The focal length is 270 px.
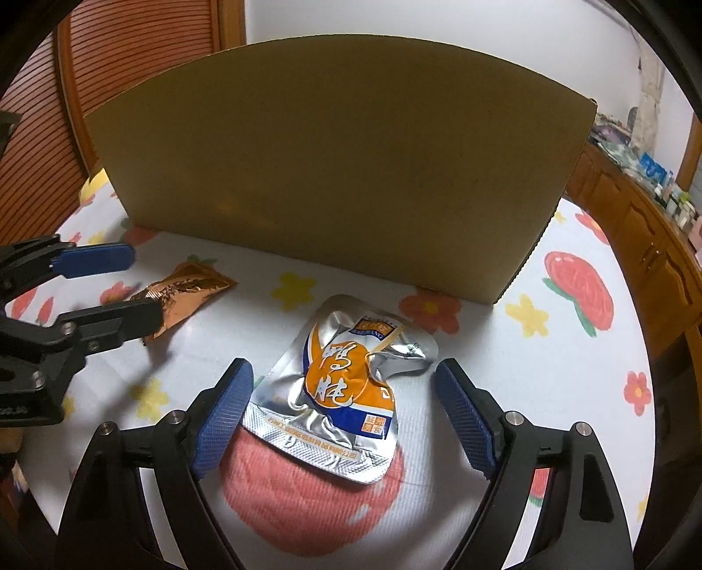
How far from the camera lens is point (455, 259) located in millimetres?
122

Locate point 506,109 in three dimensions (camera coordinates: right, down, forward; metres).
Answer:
(0.052, -0.058, 0.060)

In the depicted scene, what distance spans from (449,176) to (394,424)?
9.6 centimetres

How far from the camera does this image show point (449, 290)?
0.463 ft

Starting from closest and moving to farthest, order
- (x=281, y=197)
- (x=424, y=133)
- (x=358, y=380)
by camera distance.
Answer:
(x=424, y=133)
(x=358, y=380)
(x=281, y=197)

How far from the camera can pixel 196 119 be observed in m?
0.094

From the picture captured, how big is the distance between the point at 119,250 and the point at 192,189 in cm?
6.0

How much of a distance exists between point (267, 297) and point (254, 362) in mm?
39

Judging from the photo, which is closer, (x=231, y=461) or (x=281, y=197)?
(x=231, y=461)

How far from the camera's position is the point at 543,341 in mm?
124

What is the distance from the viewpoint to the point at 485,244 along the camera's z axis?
4.25 inches

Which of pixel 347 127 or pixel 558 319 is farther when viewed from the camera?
pixel 558 319

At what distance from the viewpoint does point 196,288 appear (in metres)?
0.132

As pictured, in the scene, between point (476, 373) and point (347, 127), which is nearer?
point (347, 127)

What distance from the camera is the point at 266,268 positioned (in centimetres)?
15.8

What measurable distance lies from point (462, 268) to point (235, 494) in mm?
148

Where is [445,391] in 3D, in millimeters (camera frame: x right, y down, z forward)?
(43, 43, 102)

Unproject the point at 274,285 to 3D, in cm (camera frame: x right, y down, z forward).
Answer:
(-4.0, -0.3, 15.0)

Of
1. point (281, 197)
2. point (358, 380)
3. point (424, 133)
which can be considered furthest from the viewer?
point (281, 197)

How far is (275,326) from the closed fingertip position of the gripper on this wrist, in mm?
41

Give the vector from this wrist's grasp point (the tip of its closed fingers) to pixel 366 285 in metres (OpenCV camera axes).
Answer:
(0.011, -0.039, 0.020)

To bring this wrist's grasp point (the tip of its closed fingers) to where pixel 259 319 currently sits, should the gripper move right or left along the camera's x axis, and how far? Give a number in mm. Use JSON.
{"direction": "left", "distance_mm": 46}

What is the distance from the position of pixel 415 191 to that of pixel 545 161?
54 millimetres

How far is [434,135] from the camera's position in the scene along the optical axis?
3.07 inches

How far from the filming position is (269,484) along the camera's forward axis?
0.087 meters

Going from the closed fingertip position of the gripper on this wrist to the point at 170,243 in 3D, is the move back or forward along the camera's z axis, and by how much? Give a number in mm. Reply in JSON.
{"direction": "forward", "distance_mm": 47}

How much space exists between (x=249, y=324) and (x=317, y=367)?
0.159ft
